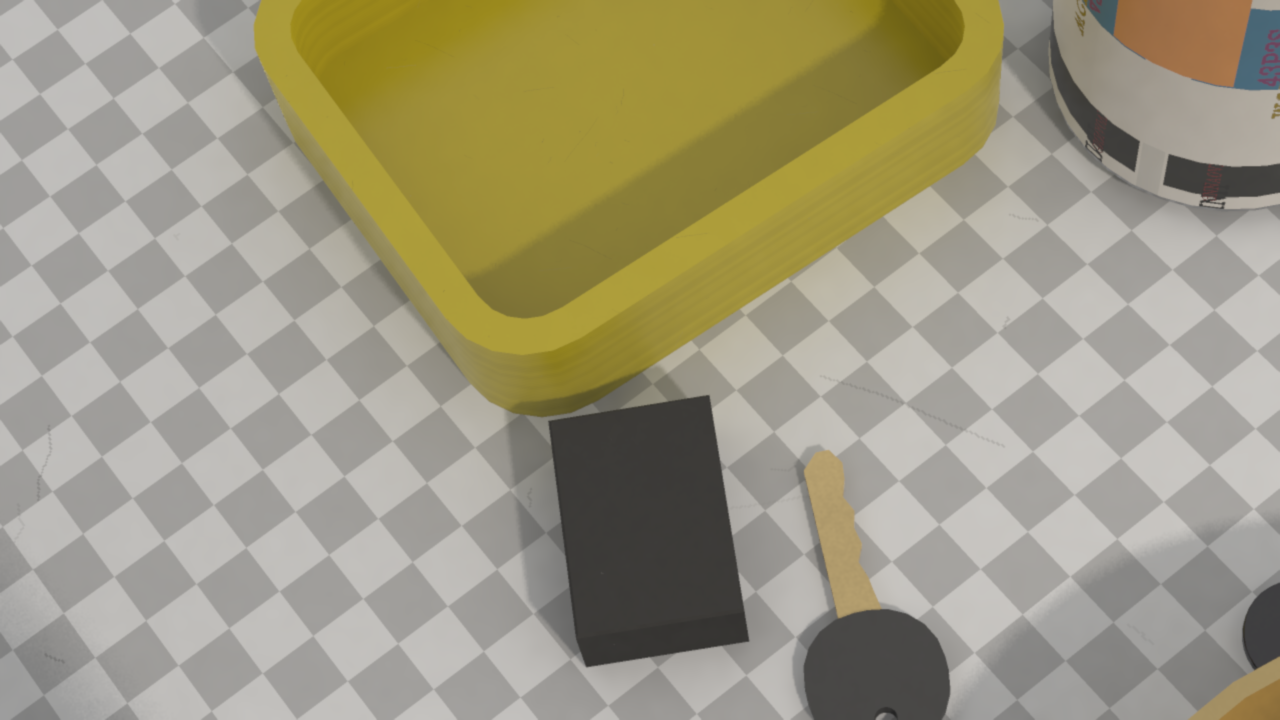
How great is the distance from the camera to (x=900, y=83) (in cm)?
46.9

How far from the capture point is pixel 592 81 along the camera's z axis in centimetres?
47.6

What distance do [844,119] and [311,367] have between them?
11.2cm

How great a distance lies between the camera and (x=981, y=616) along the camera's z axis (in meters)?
0.423

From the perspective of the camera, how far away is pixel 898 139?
0.439 metres

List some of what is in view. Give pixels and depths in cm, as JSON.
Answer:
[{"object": "block", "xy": [647, 532], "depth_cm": 41.9}]

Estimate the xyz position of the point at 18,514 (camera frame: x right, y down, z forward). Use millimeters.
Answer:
(-115, 29, 450)

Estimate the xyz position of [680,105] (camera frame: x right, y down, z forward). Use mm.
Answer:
(8, -49, 472)

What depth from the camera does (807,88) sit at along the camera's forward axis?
0.471m

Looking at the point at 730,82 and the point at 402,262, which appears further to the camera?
the point at 730,82

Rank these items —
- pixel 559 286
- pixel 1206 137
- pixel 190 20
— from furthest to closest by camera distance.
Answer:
pixel 190 20
pixel 559 286
pixel 1206 137

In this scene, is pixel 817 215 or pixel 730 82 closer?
pixel 817 215

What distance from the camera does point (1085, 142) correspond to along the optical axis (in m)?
0.456

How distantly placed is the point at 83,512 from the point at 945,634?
15.9 centimetres

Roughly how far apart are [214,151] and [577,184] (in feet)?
0.243

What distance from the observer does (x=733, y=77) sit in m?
0.474

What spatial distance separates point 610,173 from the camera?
0.467 meters

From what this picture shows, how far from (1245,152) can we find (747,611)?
120mm
